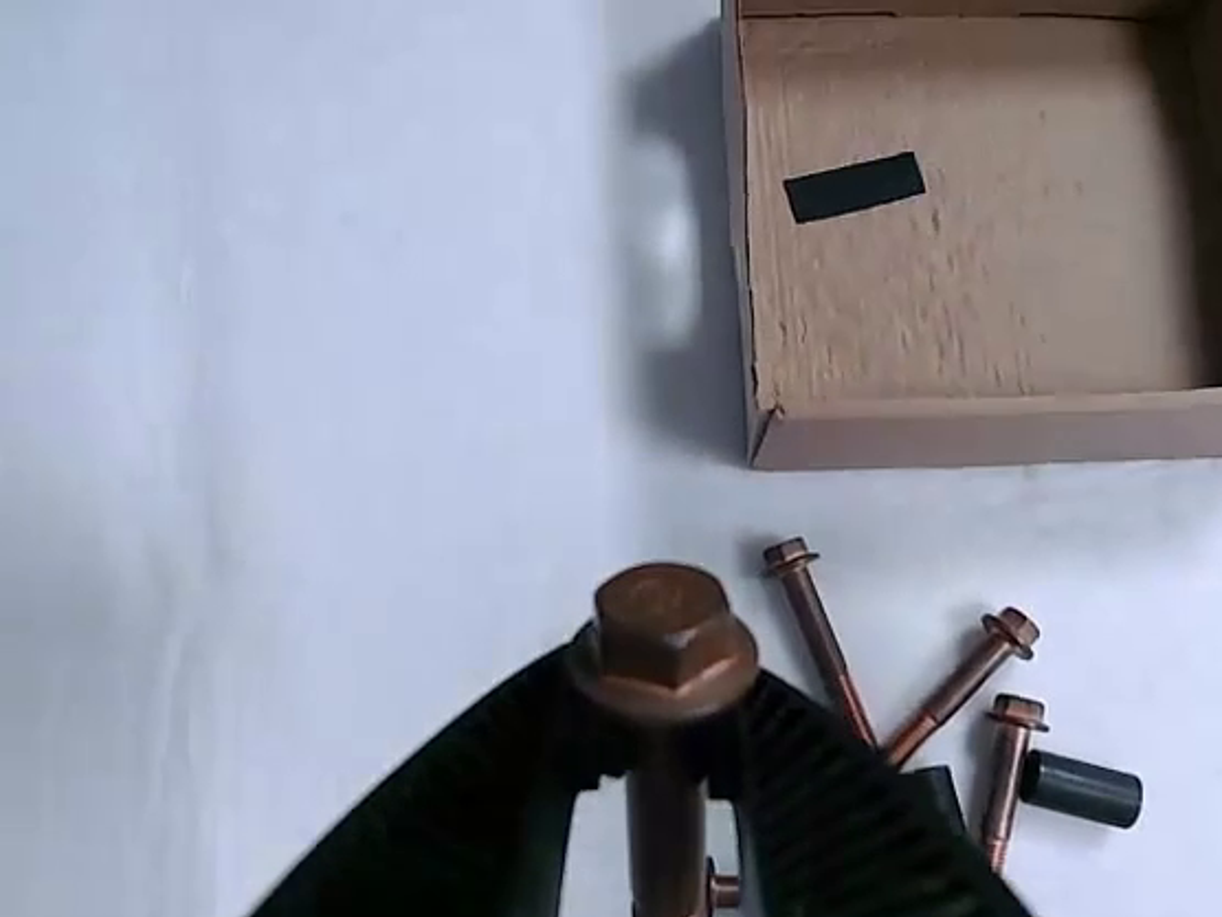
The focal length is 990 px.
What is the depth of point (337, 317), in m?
0.361
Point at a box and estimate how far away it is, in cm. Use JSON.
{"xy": [1126, 269], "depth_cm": 37.7}
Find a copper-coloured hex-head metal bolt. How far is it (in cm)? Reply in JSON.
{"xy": [1014, 632], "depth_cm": 32.4}
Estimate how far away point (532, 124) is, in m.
0.384
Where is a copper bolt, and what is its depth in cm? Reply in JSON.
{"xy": [1018, 715], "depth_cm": 32.0}
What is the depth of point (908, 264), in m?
0.374
